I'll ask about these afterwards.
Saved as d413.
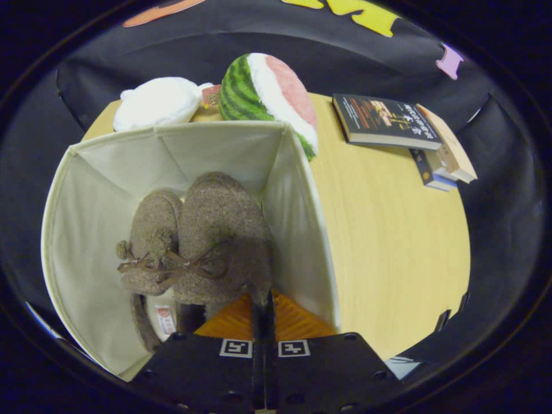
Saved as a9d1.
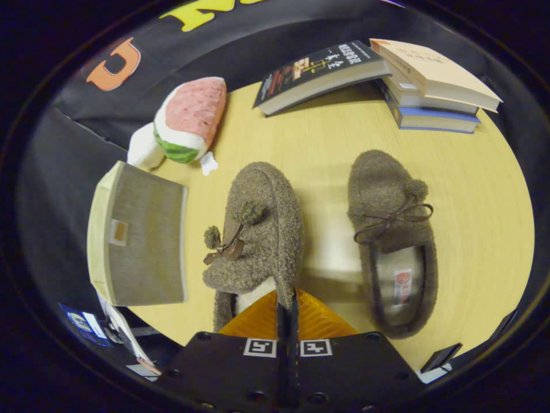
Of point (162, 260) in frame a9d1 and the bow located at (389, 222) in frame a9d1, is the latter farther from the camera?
no
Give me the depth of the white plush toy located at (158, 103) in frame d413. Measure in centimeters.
20.1
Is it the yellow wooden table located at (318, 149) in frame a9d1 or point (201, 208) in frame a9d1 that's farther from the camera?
point (201, 208) in frame a9d1
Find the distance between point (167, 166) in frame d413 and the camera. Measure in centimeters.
15.2
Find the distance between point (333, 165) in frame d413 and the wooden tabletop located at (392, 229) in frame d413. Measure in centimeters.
18.0
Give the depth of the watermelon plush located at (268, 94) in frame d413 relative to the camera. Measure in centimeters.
19.9
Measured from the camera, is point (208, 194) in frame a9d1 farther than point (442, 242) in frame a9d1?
yes
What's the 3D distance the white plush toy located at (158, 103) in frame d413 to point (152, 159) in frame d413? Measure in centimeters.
16.8
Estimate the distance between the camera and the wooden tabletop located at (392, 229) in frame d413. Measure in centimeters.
30.1
